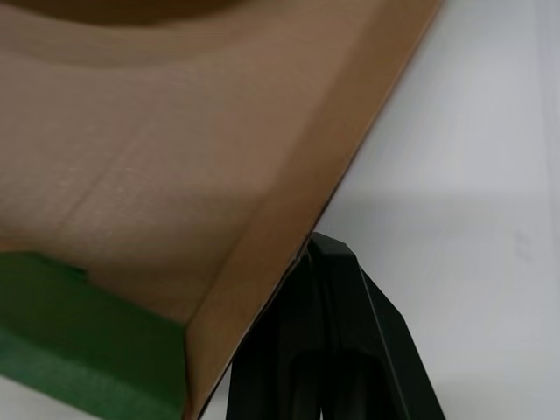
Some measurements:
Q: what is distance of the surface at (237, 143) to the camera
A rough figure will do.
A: Approximately 105 mm.
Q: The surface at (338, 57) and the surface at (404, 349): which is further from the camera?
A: Looks like the surface at (338, 57).
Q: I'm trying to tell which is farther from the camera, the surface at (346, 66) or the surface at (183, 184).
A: That would be the surface at (346, 66).
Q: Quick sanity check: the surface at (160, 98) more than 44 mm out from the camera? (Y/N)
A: Y
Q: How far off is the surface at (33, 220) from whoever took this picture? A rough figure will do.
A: The camera is 84 mm from the surface at (33, 220).
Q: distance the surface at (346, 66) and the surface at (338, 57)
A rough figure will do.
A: About 4 mm apart.
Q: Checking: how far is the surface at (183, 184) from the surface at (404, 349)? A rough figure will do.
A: roughly 69 mm
